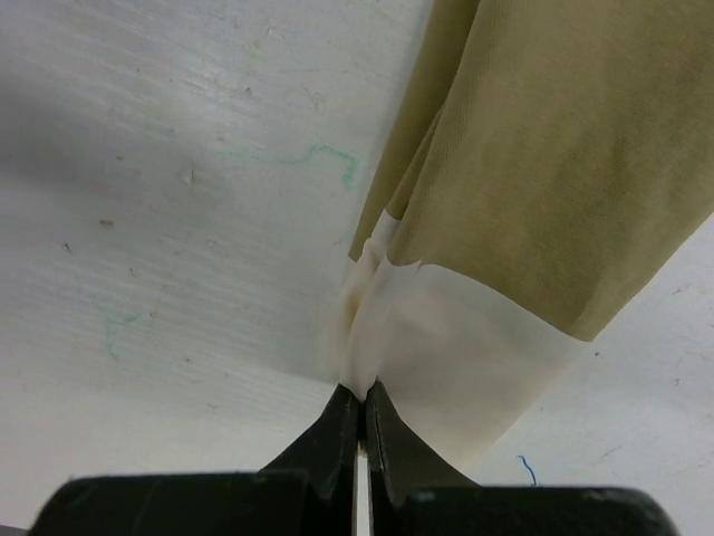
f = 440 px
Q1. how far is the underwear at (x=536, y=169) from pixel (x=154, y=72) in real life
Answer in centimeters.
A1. 9.3 cm

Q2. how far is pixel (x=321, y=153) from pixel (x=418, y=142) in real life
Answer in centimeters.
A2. 2.4 cm

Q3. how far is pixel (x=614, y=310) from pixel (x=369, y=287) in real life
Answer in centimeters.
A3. 7.6 cm

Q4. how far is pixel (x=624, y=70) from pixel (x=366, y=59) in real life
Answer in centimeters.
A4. 5.9 cm

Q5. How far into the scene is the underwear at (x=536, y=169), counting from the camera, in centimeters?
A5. Estimated at 11.0 cm.

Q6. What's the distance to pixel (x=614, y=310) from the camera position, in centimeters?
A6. Pixel (x=614, y=310) sits about 13.5 cm away.

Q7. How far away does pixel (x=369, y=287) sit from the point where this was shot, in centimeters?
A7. Somewhere near 13.0 cm.

